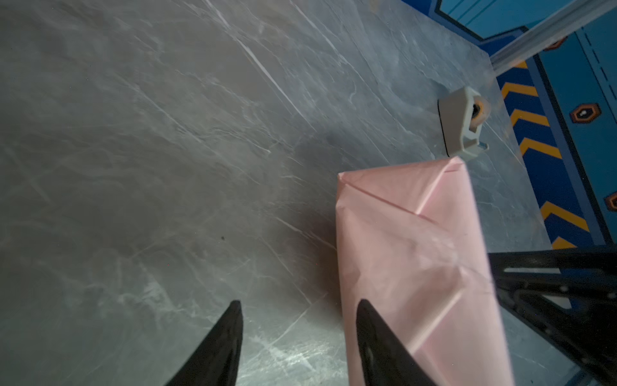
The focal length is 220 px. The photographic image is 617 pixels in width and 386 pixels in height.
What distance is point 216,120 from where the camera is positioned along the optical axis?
214 mm

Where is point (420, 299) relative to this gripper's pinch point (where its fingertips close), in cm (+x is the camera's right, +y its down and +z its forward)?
(7.8, 1.5, 4.6)

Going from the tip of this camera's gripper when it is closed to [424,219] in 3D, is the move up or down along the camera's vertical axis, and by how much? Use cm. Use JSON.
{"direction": "up", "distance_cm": 3.1}

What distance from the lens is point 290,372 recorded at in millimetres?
190

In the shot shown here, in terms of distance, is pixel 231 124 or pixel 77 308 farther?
pixel 231 124

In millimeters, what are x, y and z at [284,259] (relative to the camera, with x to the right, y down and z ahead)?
(-16, 63, 211)

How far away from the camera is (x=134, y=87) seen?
189 mm

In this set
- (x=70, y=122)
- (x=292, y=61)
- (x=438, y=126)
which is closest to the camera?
(x=70, y=122)

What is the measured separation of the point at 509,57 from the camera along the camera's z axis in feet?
2.01

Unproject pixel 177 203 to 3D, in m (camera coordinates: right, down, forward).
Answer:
(-0.104, 0.011, 0.182)

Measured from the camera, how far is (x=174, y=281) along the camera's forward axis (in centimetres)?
16.9

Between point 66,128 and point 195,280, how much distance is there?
144 millimetres

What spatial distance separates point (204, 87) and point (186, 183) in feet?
0.31

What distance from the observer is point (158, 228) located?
0.566 feet

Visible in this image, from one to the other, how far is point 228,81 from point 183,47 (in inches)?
1.99

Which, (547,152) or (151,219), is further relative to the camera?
(547,152)

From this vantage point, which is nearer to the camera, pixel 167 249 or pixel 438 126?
pixel 167 249

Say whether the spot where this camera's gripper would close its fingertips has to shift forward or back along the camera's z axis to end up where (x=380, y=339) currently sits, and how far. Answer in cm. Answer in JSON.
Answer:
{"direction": "back", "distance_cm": 2.3}

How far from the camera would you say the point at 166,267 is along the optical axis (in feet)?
0.56

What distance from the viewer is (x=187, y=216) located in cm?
18.3

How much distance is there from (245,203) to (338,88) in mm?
202

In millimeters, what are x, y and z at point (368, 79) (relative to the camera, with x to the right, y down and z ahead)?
(105, -161, 339)

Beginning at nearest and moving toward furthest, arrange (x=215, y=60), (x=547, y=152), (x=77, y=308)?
1. (x=77, y=308)
2. (x=215, y=60)
3. (x=547, y=152)

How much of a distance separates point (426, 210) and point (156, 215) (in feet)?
0.68

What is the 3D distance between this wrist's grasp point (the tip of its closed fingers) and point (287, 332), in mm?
125

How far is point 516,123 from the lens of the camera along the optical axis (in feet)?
1.99

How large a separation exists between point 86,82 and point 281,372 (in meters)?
0.28
